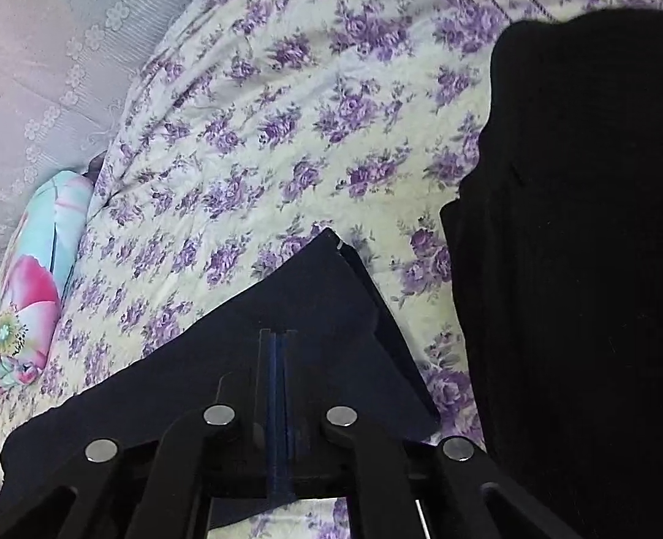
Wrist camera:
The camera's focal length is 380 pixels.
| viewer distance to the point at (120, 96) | 21 in |
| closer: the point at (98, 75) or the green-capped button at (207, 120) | Green-capped button not found |
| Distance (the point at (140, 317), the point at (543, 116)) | 16 in |
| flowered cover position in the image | (304, 104) |
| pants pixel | (274, 306) |
